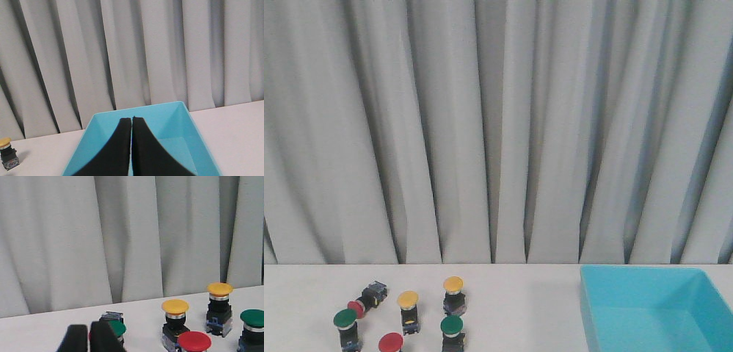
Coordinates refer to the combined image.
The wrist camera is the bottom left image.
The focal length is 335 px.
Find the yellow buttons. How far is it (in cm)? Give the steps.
Location: (174, 307)
Edges: (162, 306), (188, 306)
Size in the image = 188 - 162 = 26 px
Actual size ~ 3.8 cm
Depth = focal length * actual size / size in the image = 335 * 3.8 / 26 = 49.0 cm
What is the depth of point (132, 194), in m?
0.596
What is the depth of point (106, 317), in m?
0.570
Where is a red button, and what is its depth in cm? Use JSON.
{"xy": [193, 343], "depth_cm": 39.8}
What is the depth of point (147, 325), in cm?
59.1
